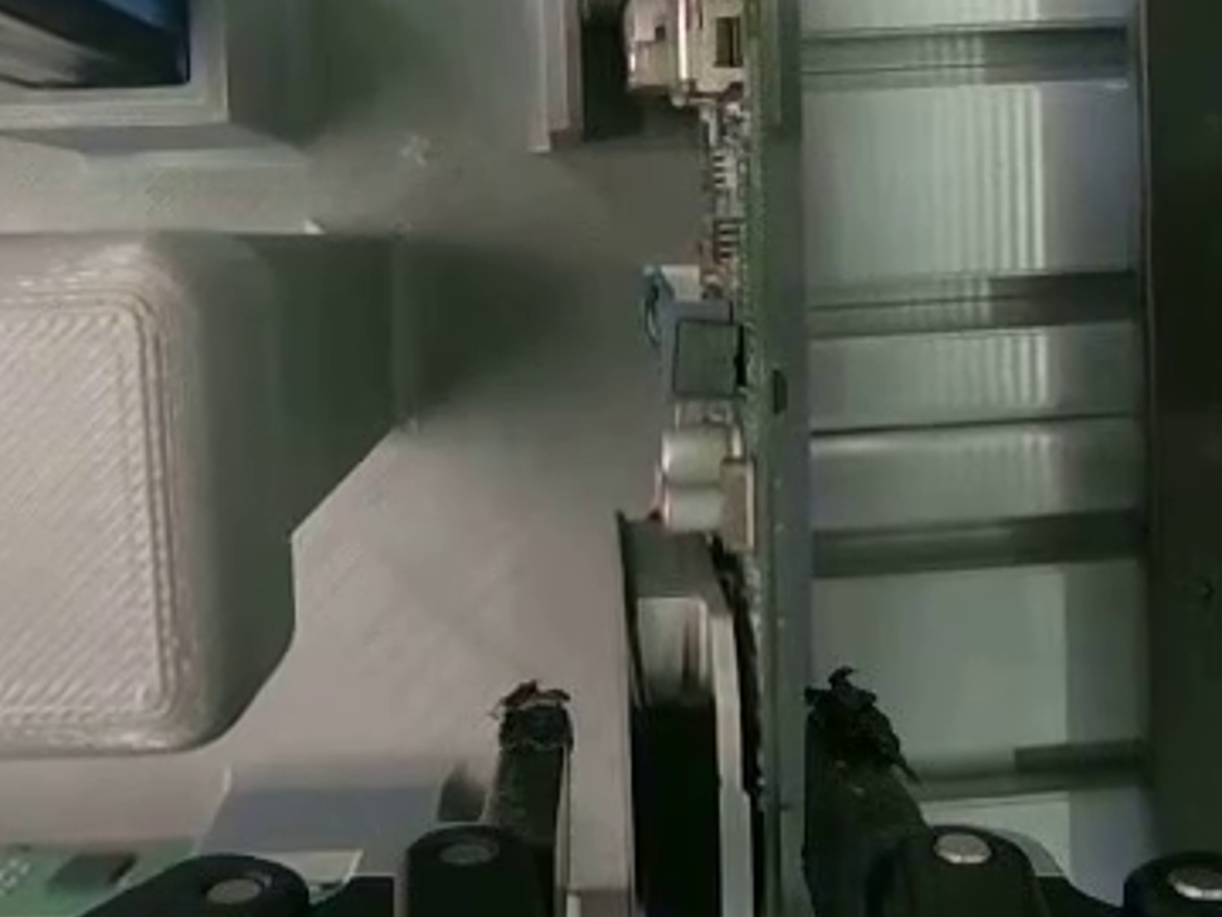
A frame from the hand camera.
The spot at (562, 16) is 4 centimetres above the work surface.
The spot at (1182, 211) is 2 centimetres above the work surface.
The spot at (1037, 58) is 0 centimetres above the work surface.
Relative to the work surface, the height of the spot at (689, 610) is 7 centimetres.
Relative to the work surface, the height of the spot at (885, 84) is 0 centimetres.
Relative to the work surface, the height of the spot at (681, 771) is 8 centimetres.
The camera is 21 centimetres above the work surface.
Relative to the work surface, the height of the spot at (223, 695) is 14 centimetres.
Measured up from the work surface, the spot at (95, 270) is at 14 centimetres.
